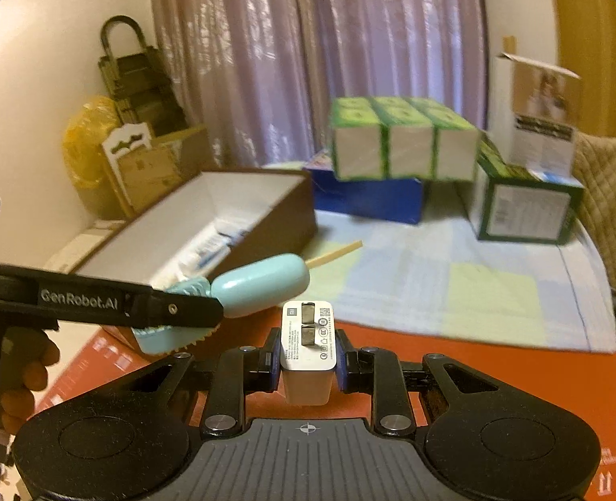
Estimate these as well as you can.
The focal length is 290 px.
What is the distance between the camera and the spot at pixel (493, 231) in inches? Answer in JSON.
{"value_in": 17.2}

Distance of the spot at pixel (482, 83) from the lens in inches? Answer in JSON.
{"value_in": 41.2}

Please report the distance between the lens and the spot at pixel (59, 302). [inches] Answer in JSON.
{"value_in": 3.5}

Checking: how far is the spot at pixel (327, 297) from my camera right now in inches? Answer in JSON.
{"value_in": 15.9}

